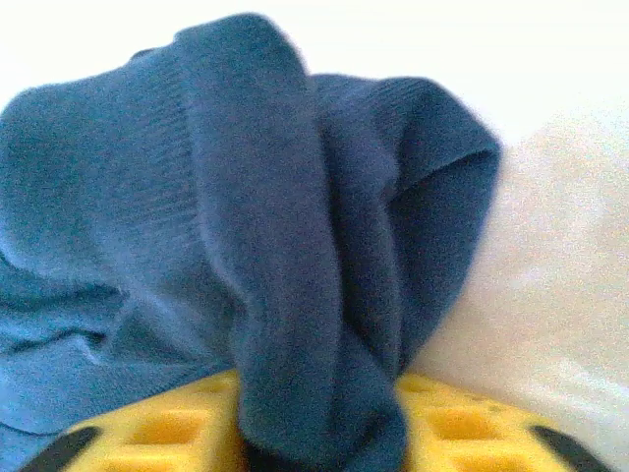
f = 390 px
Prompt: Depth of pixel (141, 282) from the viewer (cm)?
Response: 6.8 centimeters.

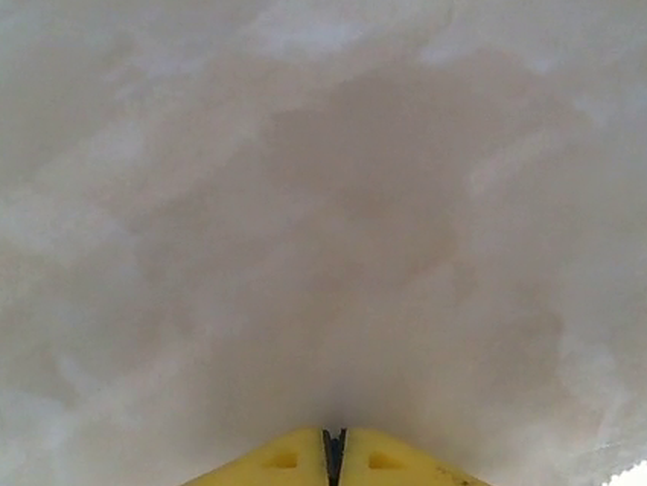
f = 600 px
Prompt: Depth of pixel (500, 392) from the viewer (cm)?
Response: 9.3 centimeters.

